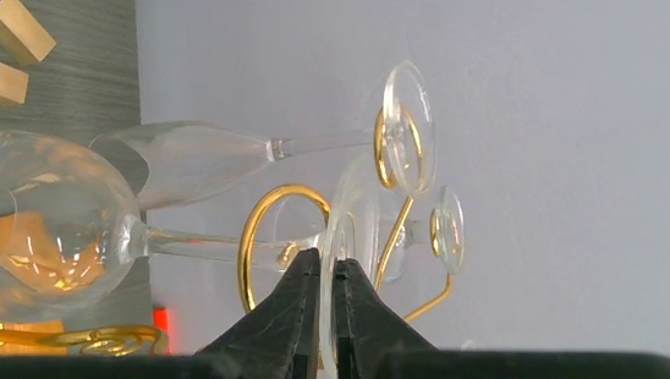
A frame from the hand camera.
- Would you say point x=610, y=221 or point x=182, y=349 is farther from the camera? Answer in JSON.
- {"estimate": "point x=182, y=349"}
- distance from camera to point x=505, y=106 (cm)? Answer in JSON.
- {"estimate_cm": 44.6}
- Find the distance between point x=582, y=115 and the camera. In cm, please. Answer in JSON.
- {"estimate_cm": 42.2}
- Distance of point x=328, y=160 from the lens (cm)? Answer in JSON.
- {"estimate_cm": 51.9}
